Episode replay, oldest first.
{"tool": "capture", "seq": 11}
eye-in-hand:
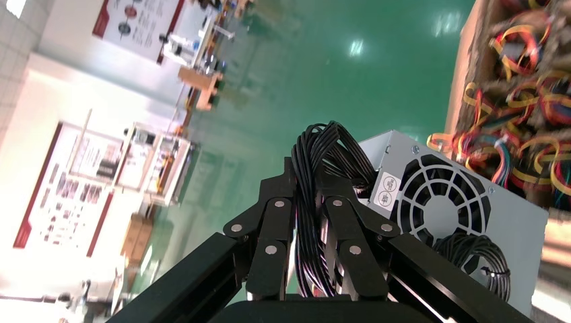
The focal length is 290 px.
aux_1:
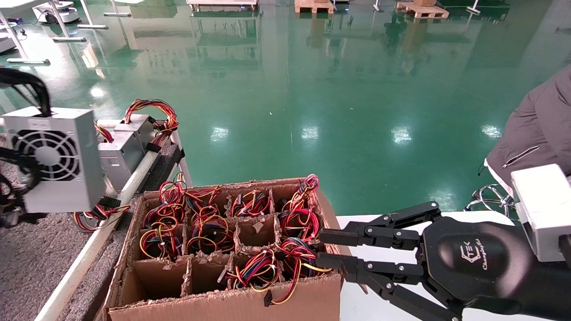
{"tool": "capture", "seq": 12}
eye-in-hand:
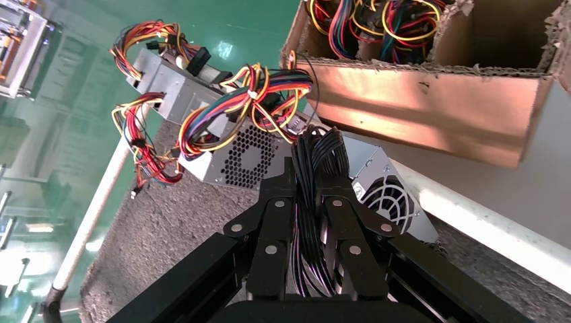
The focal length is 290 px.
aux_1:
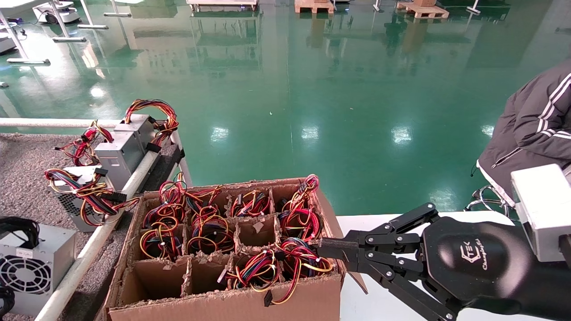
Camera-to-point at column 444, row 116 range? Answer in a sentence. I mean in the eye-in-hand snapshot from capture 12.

I'd estimate 27.8 centimetres.

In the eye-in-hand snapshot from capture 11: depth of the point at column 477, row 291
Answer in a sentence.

I'd say 8.1 centimetres.

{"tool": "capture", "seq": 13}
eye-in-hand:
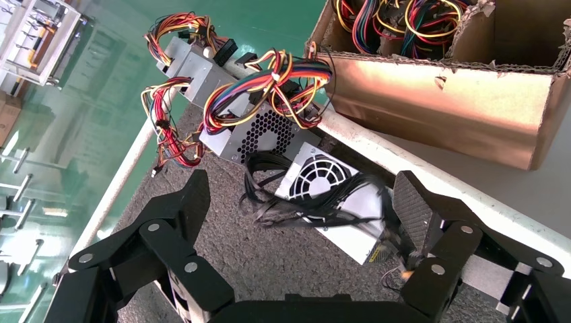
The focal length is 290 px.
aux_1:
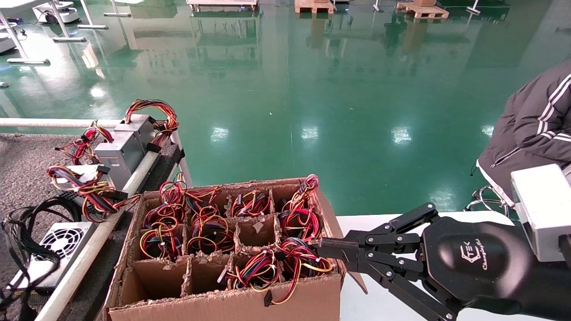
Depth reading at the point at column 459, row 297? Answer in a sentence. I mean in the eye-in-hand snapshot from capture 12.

The point at column 459, row 297 sits about 7.9 centimetres away.

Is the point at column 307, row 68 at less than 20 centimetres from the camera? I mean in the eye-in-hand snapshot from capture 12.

no

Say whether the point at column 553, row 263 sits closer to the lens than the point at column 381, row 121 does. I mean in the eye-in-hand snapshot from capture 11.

yes

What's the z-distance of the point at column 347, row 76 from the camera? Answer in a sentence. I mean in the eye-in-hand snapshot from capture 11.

I'd say 233.8 centimetres.

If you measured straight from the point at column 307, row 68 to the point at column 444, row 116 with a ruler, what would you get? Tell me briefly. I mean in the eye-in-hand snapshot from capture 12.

Roughly 15.2 centimetres.

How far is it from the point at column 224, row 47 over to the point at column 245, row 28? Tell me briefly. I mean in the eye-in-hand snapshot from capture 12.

Roughly 20.9 centimetres.

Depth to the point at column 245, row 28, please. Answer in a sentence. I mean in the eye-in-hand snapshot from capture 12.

That's 195.9 centimetres.

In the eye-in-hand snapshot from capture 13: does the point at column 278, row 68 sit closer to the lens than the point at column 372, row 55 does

yes

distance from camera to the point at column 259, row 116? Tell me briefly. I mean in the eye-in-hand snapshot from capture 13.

Looks like 34.1 centimetres.

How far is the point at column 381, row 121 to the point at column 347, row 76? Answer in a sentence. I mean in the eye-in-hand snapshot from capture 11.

I get 60.8 centimetres.

